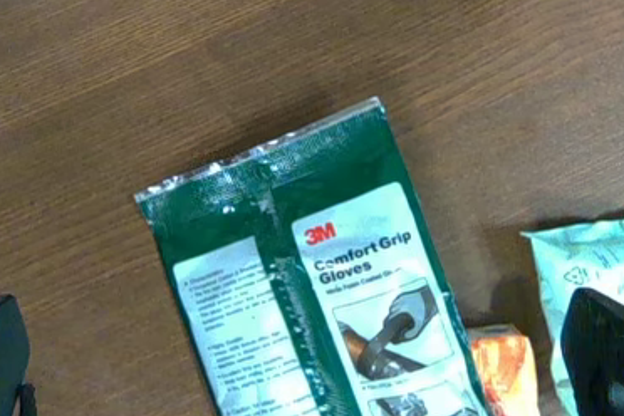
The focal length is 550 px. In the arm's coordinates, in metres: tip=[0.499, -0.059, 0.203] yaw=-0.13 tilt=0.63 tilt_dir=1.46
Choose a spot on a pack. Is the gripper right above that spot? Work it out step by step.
Pack: pixel (314, 294)
Where the gripper would land: (302, 258)
Error right in the image ≈ 0.005 m
Error up in the image ≈ -0.017 m
Image right, in the arm's axes = (cos(yaw), sin(yaw)) = (cos(-0.13), sin(-0.13)) = (0.992, -0.130)
Image up, in the arm's axes = (-sin(yaw), cos(yaw)) = (0.130, 0.992)
Move = error right × image right + error up × image up = 0.005 × (0.992, -0.130) + (-0.017) × (0.130, 0.992) = (0.003, -0.018) m
Target = tip + move = (0.499, -0.059) + (0.003, -0.018) = (0.502, -0.077) m
Distance to move = √(0.003² + (-0.018)²) = 0.018 m
Lined up (within 0.02 m)? 0.018 < 0.02, so yes
